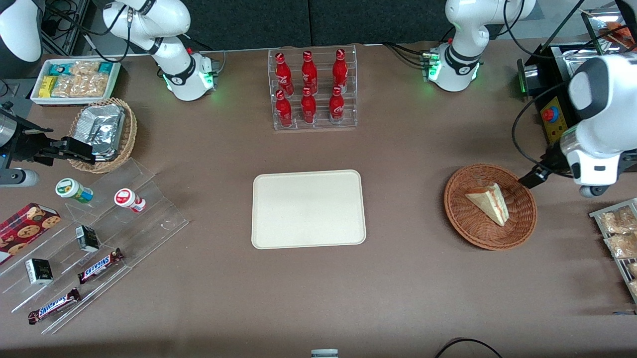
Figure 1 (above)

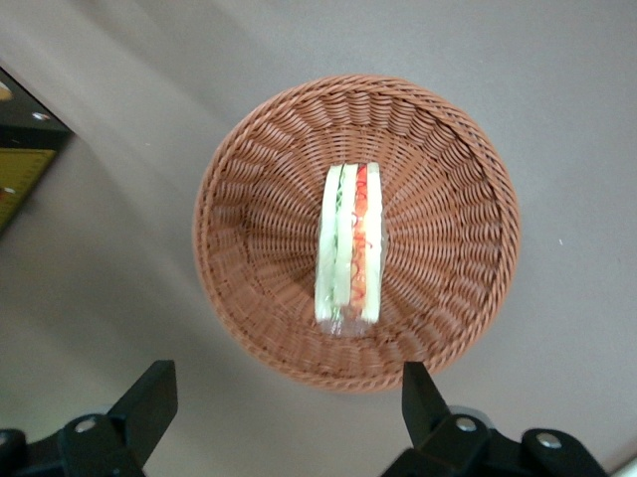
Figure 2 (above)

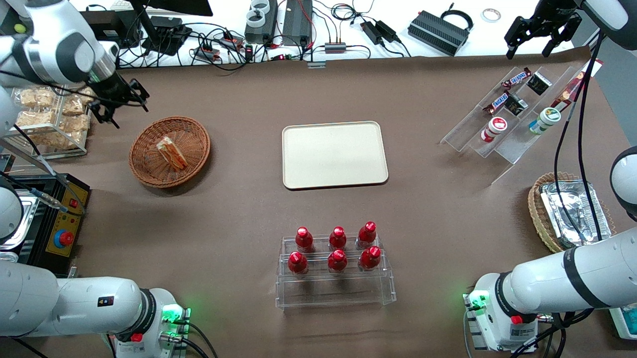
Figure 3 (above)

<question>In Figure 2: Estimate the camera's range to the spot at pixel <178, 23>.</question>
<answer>Approx. 0.369 meters</answer>
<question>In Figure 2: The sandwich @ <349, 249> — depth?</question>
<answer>Approx. 0.308 meters</answer>
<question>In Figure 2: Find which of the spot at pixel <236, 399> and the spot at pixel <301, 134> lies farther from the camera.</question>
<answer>The spot at pixel <236, 399></answer>
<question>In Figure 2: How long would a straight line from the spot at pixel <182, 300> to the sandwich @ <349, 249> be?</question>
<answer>Approx. 0.225 meters</answer>
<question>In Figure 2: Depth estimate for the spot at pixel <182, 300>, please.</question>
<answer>Approx. 0.431 meters</answer>
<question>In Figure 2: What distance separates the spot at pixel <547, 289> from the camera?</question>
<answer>Approx. 0.397 meters</answer>
